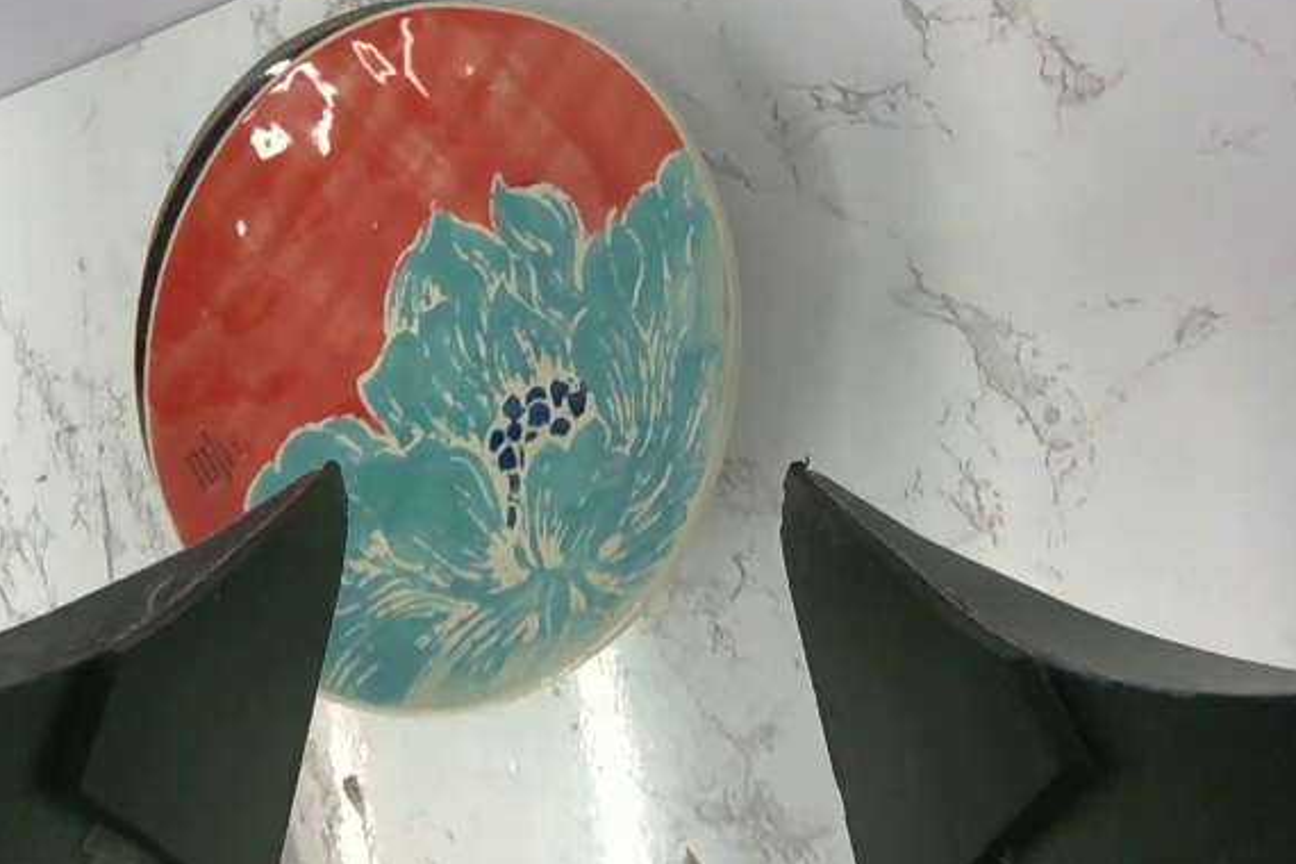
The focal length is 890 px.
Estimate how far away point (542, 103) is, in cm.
26.4
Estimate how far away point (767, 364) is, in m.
0.28
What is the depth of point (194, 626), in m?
0.09
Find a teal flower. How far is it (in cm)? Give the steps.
Location: (544, 389)
Endpoints: (342, 697), (695, 170)
Apparent span = √((695 − 342)² + (697 − 170)²) = 634 px
Physical span ≈ 18.5 cm
Distance from the camera = focal length × physical span / apparent span = 890 × 18.5 / 634 = 26.0 cm
